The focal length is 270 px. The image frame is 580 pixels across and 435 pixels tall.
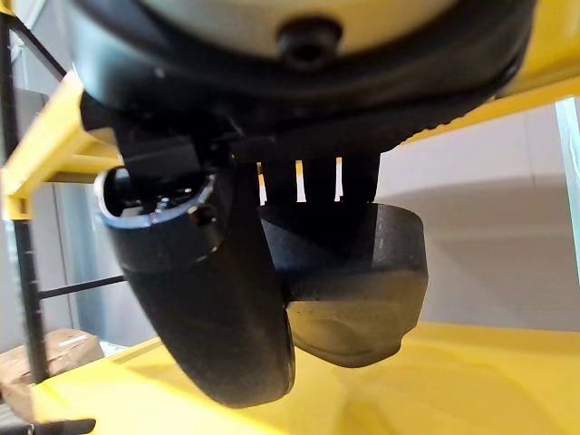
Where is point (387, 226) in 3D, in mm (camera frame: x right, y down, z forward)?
(38, 0, 105)

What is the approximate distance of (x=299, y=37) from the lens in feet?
0.140

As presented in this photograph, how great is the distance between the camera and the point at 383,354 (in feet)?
0.392

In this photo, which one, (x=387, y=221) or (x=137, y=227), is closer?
(x=137, y=227)

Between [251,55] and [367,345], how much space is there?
0.109 metres

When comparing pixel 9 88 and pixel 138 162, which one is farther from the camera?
pixel 9 88

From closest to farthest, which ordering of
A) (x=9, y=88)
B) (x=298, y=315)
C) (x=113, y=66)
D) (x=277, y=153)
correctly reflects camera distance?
(x=113, y=66) < (x=277, y=153) < (x=298, y=315) < (x=9, y=88)

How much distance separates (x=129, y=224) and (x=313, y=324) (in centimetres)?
7.1

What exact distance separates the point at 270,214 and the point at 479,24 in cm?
8.5

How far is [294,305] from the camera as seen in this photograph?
0.091m

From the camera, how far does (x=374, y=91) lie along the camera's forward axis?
0.049m

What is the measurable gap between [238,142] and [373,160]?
75mm

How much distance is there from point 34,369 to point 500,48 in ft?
2.506

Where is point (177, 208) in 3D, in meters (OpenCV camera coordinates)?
(-0.022, -0.003, 0.054)

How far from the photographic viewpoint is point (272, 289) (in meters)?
0.073

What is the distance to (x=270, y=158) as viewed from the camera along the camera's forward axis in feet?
0.239

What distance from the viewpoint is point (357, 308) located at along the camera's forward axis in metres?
0.095

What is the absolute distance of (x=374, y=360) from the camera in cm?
12.2

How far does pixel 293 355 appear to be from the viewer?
86 mm

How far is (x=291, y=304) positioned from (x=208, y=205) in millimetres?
50

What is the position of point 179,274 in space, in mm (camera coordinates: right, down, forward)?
(-23, 10, 57)

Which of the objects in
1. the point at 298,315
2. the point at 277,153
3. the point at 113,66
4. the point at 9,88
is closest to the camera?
the point at 113,66
